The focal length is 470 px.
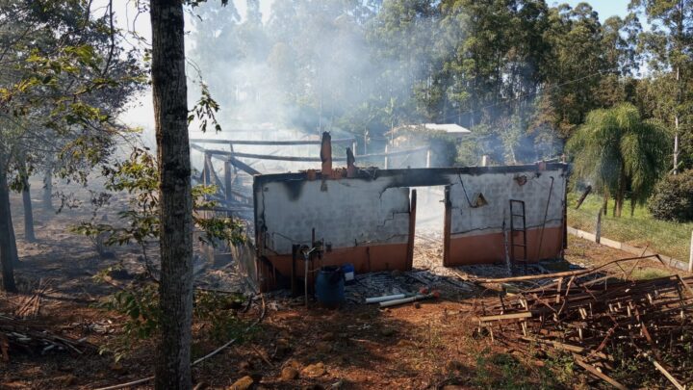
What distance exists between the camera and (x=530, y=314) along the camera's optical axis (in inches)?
248

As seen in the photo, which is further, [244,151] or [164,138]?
[244,151]

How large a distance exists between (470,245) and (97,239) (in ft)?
33.7

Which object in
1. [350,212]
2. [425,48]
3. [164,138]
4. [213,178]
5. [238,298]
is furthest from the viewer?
[425,48]

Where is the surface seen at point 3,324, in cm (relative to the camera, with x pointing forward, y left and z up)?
(617, 452, -170)

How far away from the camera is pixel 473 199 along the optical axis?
11359 mm

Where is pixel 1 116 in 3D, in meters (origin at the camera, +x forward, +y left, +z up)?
(7.55, 5.57, 1.27)

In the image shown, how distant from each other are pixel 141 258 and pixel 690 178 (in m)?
20.5

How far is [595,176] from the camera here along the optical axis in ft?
64.2

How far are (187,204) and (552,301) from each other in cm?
528

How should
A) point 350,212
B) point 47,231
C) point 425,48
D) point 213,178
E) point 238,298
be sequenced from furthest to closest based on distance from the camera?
point 425,48 → point 47,231 → point 213,178 → point 350,212 → point 238,298

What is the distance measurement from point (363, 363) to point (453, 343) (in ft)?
4.82

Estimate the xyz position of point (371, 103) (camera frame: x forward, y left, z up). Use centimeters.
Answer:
(3494, -183, 682)

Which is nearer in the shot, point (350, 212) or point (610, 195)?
point (350, 212)

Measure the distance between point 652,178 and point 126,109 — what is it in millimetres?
19566

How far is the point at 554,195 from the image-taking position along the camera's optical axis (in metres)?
12.1

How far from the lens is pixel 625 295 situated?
6.45 metres

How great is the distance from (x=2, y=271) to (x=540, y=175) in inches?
506

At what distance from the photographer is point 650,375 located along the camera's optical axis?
19.2ft

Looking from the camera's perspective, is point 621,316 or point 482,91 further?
point 482,91

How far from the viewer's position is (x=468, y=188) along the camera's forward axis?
11.3 m

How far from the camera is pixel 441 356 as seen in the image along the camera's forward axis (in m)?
6.35

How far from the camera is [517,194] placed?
1175cm
